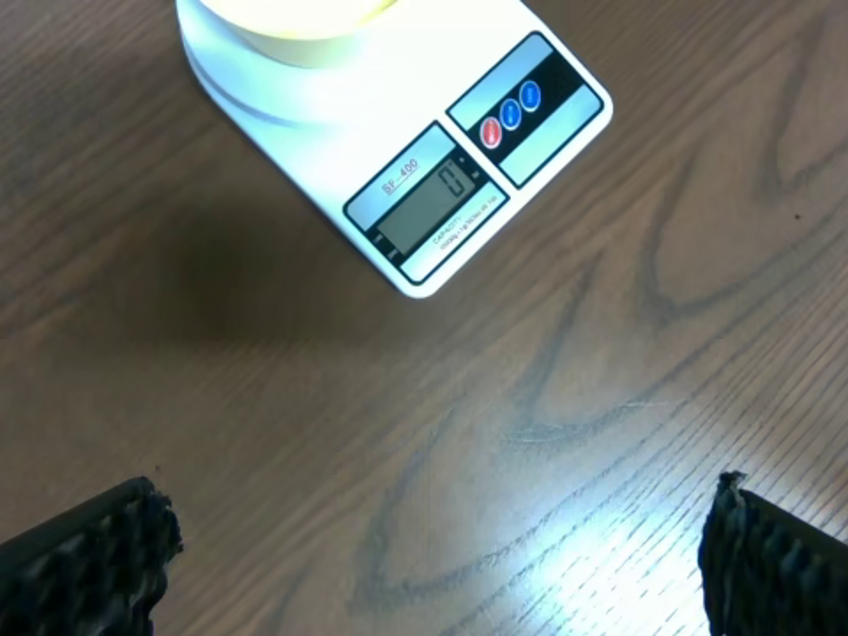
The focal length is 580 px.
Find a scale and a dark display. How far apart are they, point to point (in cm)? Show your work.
Scale: at (424, 133), depth: about 29.0 cm
Dark display: at (447, 186), depth: about 29.1 cm
Difference in the image plane: about 2.9 cm
Depth difference = 29.1 - 29.0 = 0.1 cm
Distance = sqrt(difference in the image plane^2 + depth difference^2) = sqrt(2.9^2 + 0.1^2) = 2.9 cm
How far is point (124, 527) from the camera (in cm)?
8.6
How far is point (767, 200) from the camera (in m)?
0.312
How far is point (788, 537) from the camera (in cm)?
7.9
